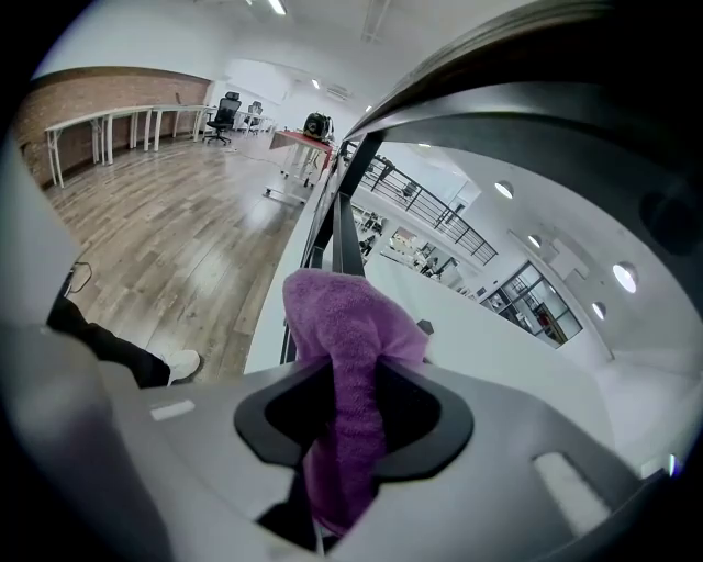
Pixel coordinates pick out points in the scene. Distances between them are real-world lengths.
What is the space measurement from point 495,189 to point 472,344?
5.755 metres

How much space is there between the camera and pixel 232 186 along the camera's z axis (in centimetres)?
154.5

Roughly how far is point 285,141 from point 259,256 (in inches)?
62.69

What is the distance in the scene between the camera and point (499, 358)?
0.952 meters

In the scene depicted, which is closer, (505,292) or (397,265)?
(397,265)

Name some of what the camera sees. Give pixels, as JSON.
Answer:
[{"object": "purple cloth", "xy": [349, 319]}]

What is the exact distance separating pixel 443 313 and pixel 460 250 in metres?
5.429

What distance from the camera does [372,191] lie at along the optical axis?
175.16 inches

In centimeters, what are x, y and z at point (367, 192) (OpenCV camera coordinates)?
(32.8, -216.6, 402.1)

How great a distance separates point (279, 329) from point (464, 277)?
8639 millimetres

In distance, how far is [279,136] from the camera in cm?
138.8

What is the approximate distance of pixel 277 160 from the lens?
2.987m

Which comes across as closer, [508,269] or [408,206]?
[408,206]

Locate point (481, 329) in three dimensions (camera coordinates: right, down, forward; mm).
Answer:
(1086, 464, 1175)

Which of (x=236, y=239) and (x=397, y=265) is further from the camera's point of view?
(x=397, y=265)

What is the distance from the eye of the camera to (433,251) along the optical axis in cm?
845.0

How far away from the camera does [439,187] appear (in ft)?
20.151

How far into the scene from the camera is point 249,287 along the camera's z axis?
2.935 feet
